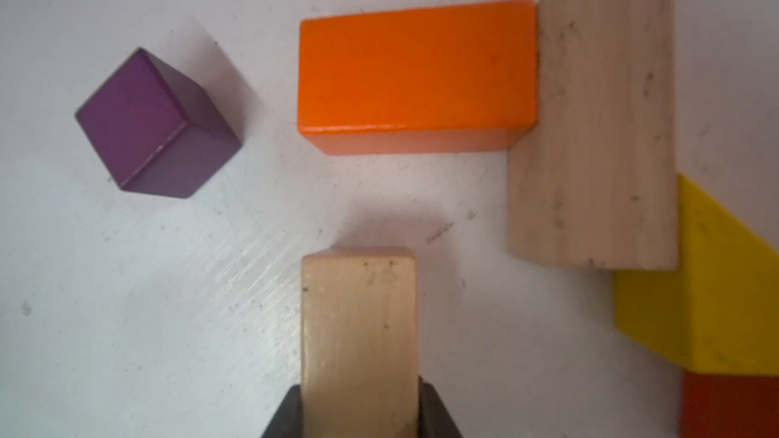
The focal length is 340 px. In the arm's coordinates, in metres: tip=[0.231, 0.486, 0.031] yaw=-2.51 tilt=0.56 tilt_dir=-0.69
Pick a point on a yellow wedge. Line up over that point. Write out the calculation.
Yellow wedge: at (729, 295)
Spot straight below the gripper: (368, 403)
Offset right in the image ≈ 0.082 m
Offset up in the image ≈ 0.032 m
Image right, in the arm's axes = (cos(yaw), sin(yaw)) = (cos(-2.51), sin(-2.51)) = (-0.807, -0.590)
Image up, in the arm's axes = (-sin(yaw), cos(yaw)) = (0.590, -0.807)
Move = offset right * image right + offset up * image up = 0.082 * (-0.807, -0.590) + 0.032 * (0.590, -0.807) = (-0.047, -0.074) m
New position = tip + move = (0.231, 0.486) + (-0.047, -0.074) = (0.184, 0.412) m
Length of the move = sqrt((-0.047)^2 + (-0.074)^2) = 0.088 m
Already lined up (within 0.02 m)? 0.088 >= 0.02, so no
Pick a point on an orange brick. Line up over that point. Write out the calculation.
Orange brick: at (413, 74)
Spot straight below the gripper: (368, 403)
Offset right in the image ≈ 0.014 m
Offset up in the image ≈ 0.083 m
Image right, in the arm's axes = (cos(yaw), sin(yaw)) = (cos(-2.51), sin(-2.51)) = (-0.807, -0.590)
Image up, in the arm's axes = (-sin(yaw), cos(yaw)) = (0.590, -0.807)
Move = offset right * image right + offset up * image up = 0.014 * (-0.807, -0.590) + 0.083 * (0.590, -0.807) = (0.038, -0.075) m
New position = tip + move = (0.231, 0.486) + (0.038, -0.075) = (0.269, 0.411) m
Length of the move = sqrt(0.038^2 + (-0.075)^2) = 0.084 m
Already lined up (within 0.02 m)? 0.084 >= 0.02, so no
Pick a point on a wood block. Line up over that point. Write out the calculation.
Wood block: at (356, 308)
Spot straight below the gripper: (368, 403)
Offset right in the image ≈ 0.001 m
Offset up in the image ≈ 0.028 m
Image right, in the arm's axes = (cos(yaw), sin(yaw)) = (cos(-2.51), sin(-2.51)) = (-0.807, -0.590)
Image up, in the arm's axes = (-sin(yaw), cos(yaw)) = (0.590, -0.807)
Move = offset right * image right + offset up * image up = 0.001 * (-0.807, -0.590) + 0.028 * (0.590, -0.807) = (0.016, -0.023) m
New position = tip + move = (0.231, 0.486) + (0.016, -0.023) = (0.247, 0.463) m
Length of the move = sqrt(0.016^2 + (-0.023)^2) = 0.028 m
Already lined up (within 0.02 m)? 0.028 >= 0.02, so no
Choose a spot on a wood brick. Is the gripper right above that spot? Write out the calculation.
Wood brick: at (595, 131)
Spot straight below the gripper: (368, 403)
Offset right in the image ≈ 0.055 m
Offset up in the image ≈ 0.067 m
Image right, in the arm's axes = (cos(yaw), sin(yaw)) = (cos(-2.51), sin(-2.51)) = (-0.807, -0.590)
Image up, in the arm's axes = (-sin(yaw), cos(yaw)) = (0.590, -0.807)
Move = offset right * image right + offset up * image up = 0.055 * (-0.807, -0.590) + 0.067 * (0.590, -0.807) = (-0.005, -0.087) m
New position = tip + move = (0.231, 0.486) + (-0.005, -0.087) = (0.226, 0.399) m
Length of the move = sqrt((-0.005)^2 + (-0.087)^2) = 0.087 m
Lined up (within 0.02 m)? 0.087 >= 0.02, so no
